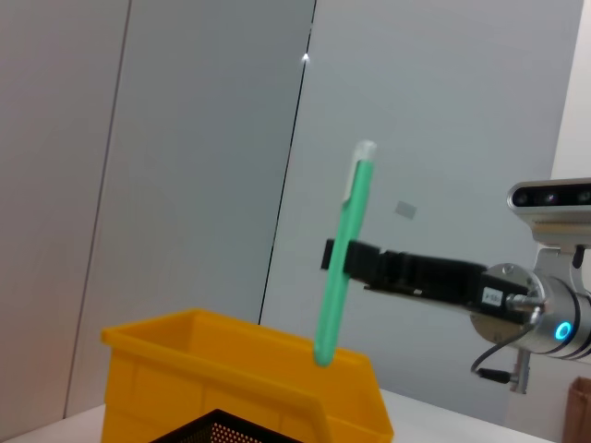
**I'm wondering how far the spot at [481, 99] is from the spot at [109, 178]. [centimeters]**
Approximately 58.5 cm.

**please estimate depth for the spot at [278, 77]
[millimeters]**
Approximately 839 mm.

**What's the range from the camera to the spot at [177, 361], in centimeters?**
Approximately 41.6 cm.

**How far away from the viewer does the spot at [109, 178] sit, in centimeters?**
Approximately 54.2 cm.

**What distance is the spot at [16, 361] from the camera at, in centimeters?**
Approximately 48.0 cm.

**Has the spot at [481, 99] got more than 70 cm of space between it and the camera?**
Yes.

